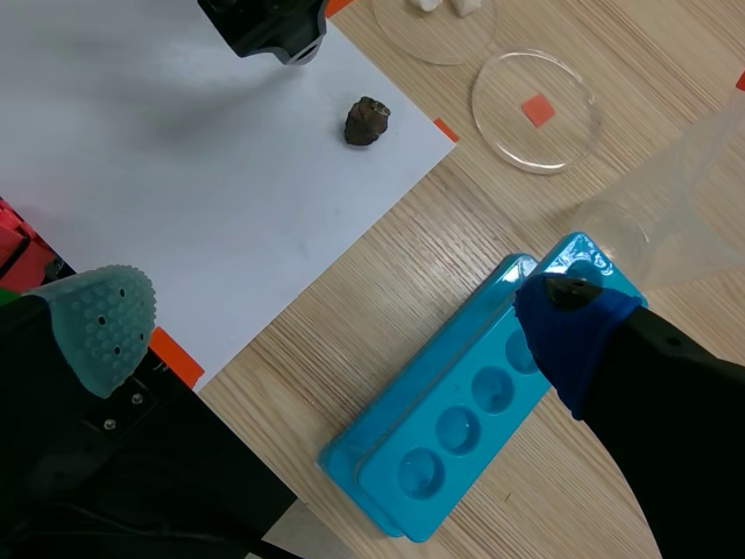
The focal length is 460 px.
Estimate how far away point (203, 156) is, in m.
0.27
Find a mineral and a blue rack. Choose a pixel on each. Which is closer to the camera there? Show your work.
Mineral: at (367, 120), depth ≈ 26.4 cm
Blue rack: at (466, 420), depth ≈ 21.2 cm
Depths: 21.2 < 26.4
Closer to the camera: blue rack
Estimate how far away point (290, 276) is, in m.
0.26
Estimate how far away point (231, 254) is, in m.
0.26
